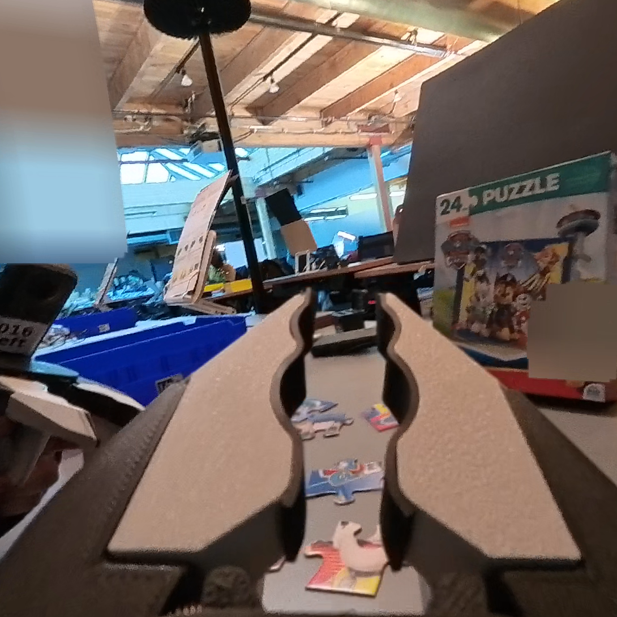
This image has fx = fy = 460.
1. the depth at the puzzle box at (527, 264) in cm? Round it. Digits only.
42
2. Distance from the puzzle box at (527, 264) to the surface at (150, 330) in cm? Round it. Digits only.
68
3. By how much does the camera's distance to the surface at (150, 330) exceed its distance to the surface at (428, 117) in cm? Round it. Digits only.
21
